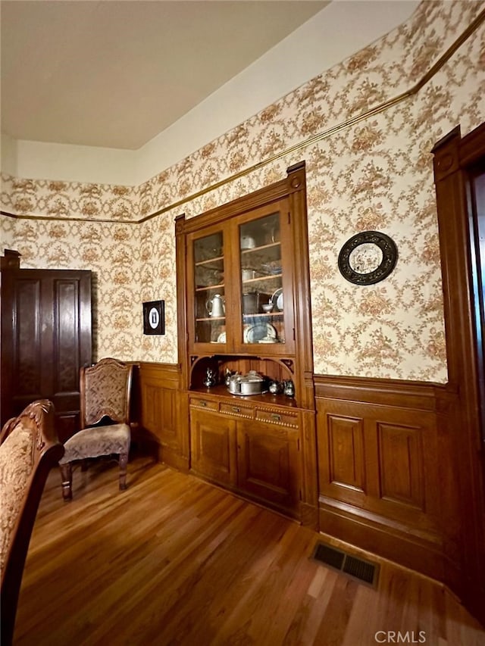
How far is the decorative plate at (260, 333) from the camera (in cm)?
219.7
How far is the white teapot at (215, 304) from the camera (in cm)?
247.3
